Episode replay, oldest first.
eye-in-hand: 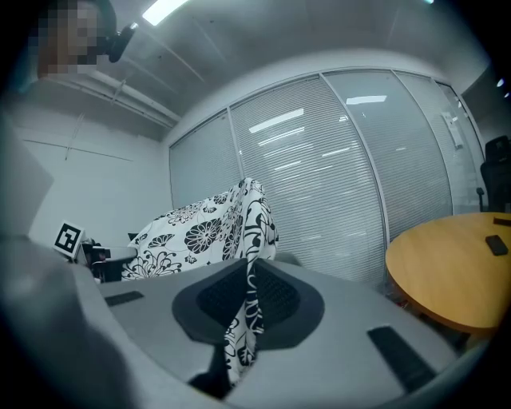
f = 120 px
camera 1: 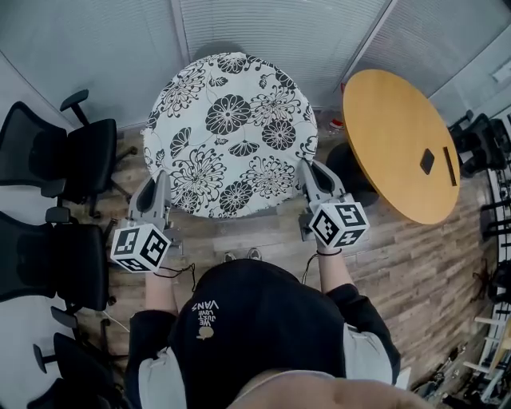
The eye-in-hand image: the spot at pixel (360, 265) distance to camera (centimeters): 46.3
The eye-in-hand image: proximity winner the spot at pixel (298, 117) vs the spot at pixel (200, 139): spot at pixel (298, 117)
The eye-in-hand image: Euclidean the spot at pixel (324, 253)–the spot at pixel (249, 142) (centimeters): 60.8
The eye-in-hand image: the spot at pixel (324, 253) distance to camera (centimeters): 50.3
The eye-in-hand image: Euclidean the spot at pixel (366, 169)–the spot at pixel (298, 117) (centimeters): 34.4
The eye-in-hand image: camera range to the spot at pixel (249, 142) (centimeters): 48.3
